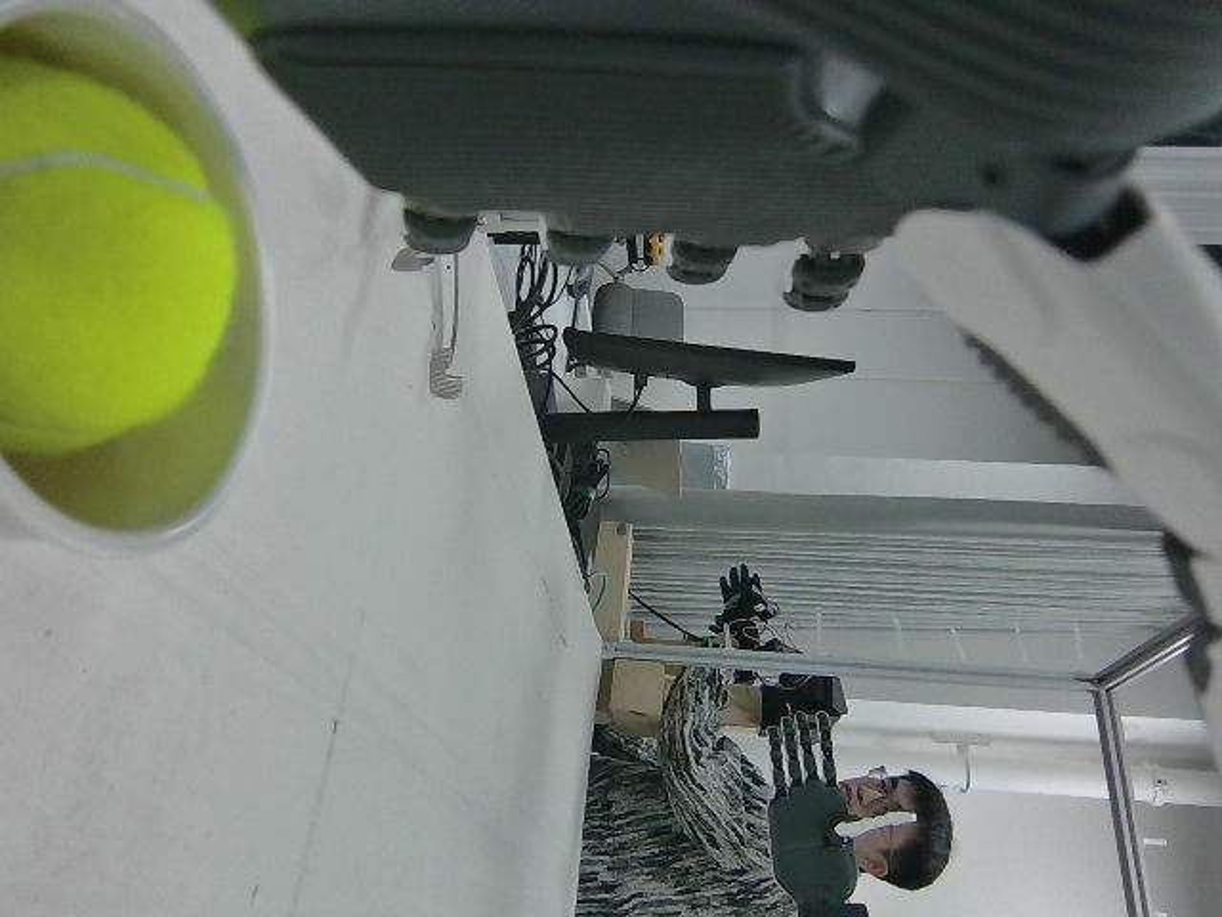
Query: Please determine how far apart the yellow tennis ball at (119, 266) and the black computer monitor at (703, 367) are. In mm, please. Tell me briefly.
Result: Estimated: 885 mm.
